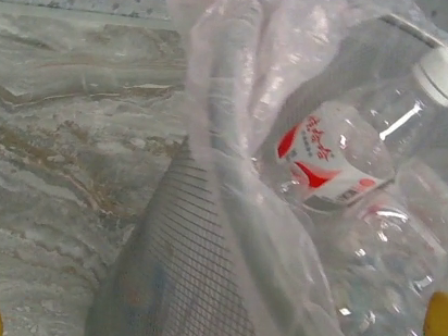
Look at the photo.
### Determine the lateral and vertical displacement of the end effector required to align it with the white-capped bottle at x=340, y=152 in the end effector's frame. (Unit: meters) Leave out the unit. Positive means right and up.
[0.080, -0.037]

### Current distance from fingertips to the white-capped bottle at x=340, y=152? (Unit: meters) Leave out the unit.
0.190

